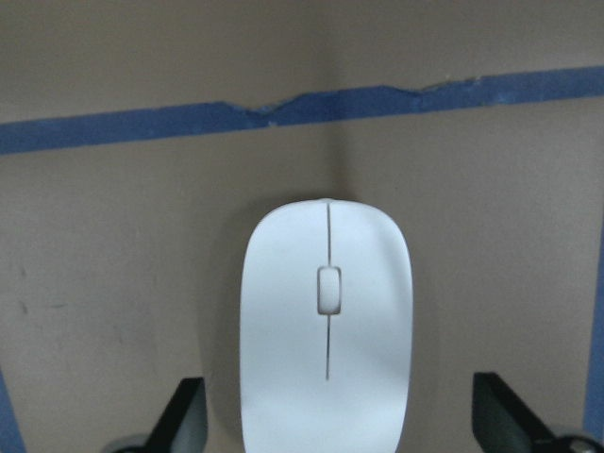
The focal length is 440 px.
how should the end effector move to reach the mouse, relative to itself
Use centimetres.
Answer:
0.4 centimetres left, 2.8 centimetres up and 1.2 centimetres back, relative to the hand.
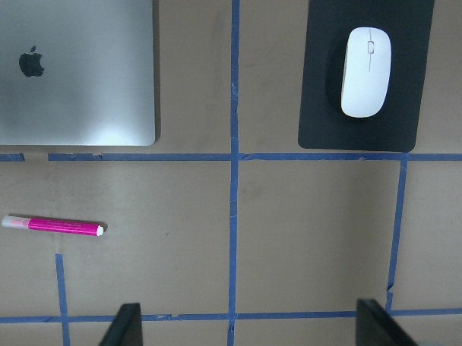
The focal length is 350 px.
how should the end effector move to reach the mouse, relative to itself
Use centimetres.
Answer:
17.4 centimetres right, 18.9 centimetres up and 30.9 centimetres forward, relative to the hand.
